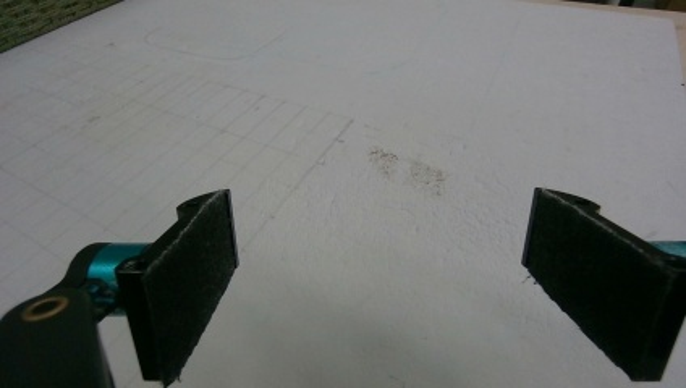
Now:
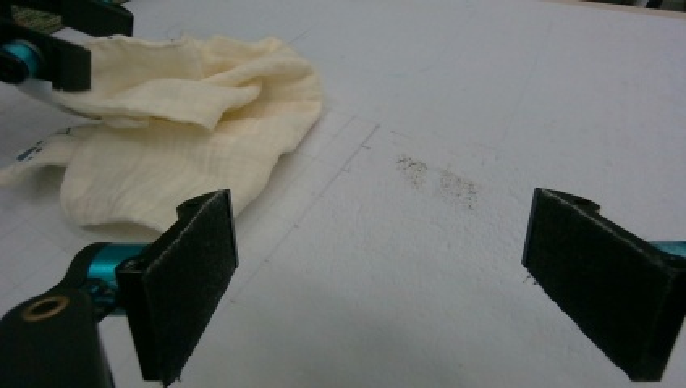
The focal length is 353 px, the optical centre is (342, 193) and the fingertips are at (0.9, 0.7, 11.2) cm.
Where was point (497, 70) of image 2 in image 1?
[466, 65]
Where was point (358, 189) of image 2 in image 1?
[332, 181]
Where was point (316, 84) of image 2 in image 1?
[293, 83]
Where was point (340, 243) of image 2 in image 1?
[314, 231]
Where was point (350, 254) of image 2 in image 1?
[323, 241]
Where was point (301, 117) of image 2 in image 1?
[278, 114]
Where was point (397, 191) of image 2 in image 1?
[369, 181]
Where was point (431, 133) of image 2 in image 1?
[402, 126]
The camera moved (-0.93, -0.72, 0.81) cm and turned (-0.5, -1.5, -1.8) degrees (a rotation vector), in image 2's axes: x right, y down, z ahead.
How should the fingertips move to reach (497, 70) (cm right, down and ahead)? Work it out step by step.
Match in image 1: (466, 65)
Lens distortion: small, but the point shifts too little to triangulate reliably
Depth by eye ≈ 27.1 cm
Right of the camera = (x - centre x) · depth / focal length = (497 - 342) · 27.1 / 353 = 11.9 cm
Down from the camera = (y - centre y) · depth / focal length = (70 - 193) · 27.1 / 353 = -9.4 cm
Offset = (right, down, depth) - fingertips = (11.9, -9.4, 27.1) - (0.9, 0.7, 11.2) = (11.0, -10.1, 15.9) cm
If I closed now, would that point be between the fingertips? no
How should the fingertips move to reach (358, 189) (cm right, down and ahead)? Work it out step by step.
Match in image 1: (332, 181)
Lens distortion: small
Without the rotation = (332, 181) rotated by (0.5, 1.5, 1.8) degrees = (342, 178)
Shift in x = 342 - 358 = -16 px
Pixels from centre = 342 - 342 = 0 px
Depth = (focal length · move right - pixels from centre · move ahead) / shift = (353 · (-0.93) - 0 · 0.81) / (-16) = (-328.29 - 0) / (-16) = -328.29 / (-16) = 20.5 cm
Right of the camera = (x - centre x) · depth / focal length = (358 - 342) · 20.5 / 353 = 0.9 cm
Down from the camera = (y - centre y) · depth / focal length = (189 - 193) · 20.5 / 353 = -0.2 cm
Offset = (right, down, depth) - fingertips = (0.9, -0.2, 20.5) - (0.9, 0.7, 11.2) = (0.0, -0.9, 9.3) cm
If I closed now, would that point be between the fingertips? no
